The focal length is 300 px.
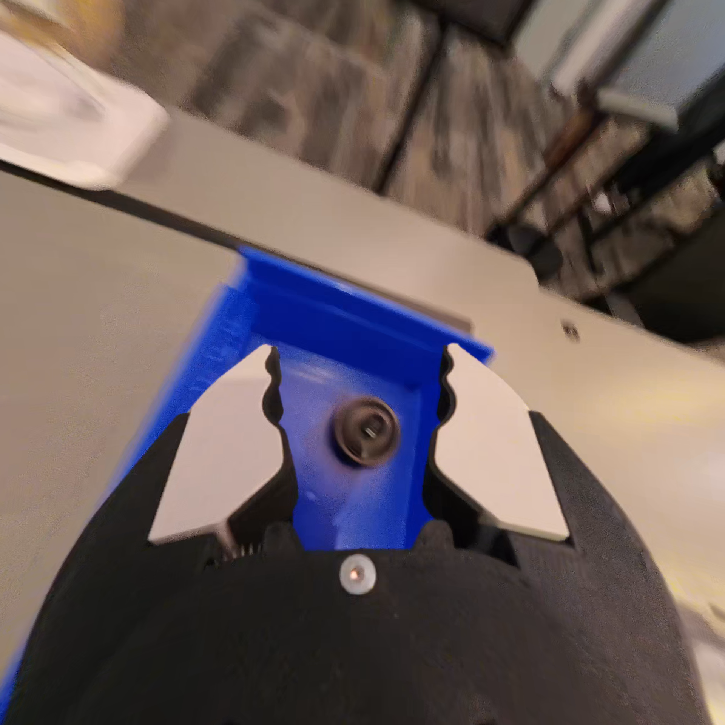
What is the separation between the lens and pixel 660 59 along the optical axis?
0.414 m

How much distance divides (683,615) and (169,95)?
2.188 metres

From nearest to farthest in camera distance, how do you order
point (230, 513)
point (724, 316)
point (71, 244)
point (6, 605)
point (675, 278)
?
point (230, 513) → point (6, 605) → point (71, 244) → point (675, 278) → point (724, 316)

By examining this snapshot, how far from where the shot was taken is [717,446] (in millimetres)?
499

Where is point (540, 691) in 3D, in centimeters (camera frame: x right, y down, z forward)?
(2.3, 4.2, 3.9)

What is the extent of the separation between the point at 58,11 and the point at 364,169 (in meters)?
1.637

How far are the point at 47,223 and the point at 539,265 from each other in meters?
1.876

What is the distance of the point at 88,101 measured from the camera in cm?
33.4

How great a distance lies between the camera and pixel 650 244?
90.70 inches

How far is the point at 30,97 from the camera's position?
1.010 ft

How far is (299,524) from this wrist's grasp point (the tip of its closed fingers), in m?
0.182

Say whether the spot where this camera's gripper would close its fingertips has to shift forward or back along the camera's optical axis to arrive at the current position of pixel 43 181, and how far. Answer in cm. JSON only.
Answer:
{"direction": "forward", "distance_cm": 14.8}

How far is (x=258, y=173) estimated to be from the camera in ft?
1.264

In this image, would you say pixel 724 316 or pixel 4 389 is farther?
pixel 724 316

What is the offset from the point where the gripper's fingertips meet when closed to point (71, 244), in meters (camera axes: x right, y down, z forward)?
(-0.265, -0.102, 0.134)

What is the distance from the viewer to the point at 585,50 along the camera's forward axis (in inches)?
105.77

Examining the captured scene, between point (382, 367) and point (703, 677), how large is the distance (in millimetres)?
472

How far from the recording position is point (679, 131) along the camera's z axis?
1.748 m

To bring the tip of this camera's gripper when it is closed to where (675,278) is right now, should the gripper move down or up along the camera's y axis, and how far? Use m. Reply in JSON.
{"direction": "up", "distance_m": 0.204}

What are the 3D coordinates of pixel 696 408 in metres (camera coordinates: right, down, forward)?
(0.575, 0.080, 0.524)

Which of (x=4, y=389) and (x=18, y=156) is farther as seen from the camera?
(x=18, y=156)

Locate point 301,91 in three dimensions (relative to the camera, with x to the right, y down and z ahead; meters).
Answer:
(-0.338, -1.513, 1.698)

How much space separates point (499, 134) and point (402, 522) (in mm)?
2878

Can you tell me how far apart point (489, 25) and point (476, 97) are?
8.116 feet

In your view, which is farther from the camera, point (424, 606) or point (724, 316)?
point (724, 316)

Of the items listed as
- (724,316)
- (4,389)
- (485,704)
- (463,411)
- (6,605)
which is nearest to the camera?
(485,704)

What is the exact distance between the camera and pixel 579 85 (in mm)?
2692
